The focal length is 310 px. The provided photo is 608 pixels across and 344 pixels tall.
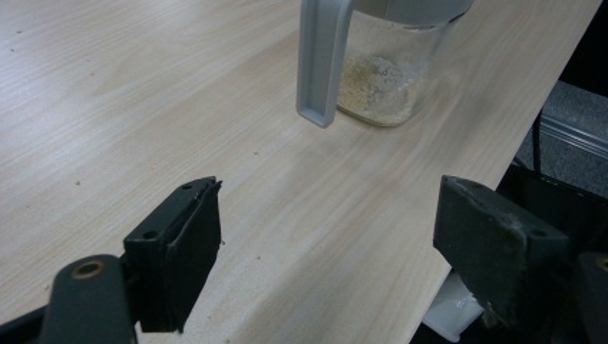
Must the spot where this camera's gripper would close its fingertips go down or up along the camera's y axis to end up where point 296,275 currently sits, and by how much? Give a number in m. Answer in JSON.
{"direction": "down", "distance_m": 0.042}

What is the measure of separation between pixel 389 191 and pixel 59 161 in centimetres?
19.1

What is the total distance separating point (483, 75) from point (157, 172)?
0.781 feet

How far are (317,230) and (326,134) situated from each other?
68 mm

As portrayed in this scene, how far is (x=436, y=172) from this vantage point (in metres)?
0.179

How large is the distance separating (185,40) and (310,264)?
0.706ft

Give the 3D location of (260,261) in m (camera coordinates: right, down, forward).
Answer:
(-0.020, 0.043, 0.147)

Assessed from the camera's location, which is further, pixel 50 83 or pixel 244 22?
pixel 244 22

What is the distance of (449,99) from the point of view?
0.215 meters

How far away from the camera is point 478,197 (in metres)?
0.083

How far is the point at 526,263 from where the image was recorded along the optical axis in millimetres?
65

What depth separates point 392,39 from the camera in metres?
0.153

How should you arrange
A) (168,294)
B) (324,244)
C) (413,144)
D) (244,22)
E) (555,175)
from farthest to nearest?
1. (555,175)
2. (244,22)
3. (413,144)
4. (324,244)
5. (168,294)

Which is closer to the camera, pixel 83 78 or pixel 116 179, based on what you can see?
pixel 116 179

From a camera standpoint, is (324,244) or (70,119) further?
(70,119)

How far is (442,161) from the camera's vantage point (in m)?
0.185

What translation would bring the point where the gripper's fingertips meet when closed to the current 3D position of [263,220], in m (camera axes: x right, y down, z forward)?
(-0.031, 0.018, 0.048)

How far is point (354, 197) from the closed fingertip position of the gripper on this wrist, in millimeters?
60

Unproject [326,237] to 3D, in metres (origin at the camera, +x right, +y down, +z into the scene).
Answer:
(0.012, 0.033, 0.155)

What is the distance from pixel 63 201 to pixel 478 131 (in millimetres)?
246

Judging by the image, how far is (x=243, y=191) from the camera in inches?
6.72

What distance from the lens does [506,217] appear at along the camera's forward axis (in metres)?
0.072

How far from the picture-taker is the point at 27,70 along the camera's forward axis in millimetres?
231

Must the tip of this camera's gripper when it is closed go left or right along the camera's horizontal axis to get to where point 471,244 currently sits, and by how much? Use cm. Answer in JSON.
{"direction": "right", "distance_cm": 3.5}

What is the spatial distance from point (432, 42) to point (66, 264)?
0.207 m

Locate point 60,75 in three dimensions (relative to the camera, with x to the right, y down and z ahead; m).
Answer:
(-0.179, -0.071, 0.228)

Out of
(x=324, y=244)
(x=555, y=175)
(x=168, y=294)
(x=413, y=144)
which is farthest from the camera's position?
(x=555, y=175)
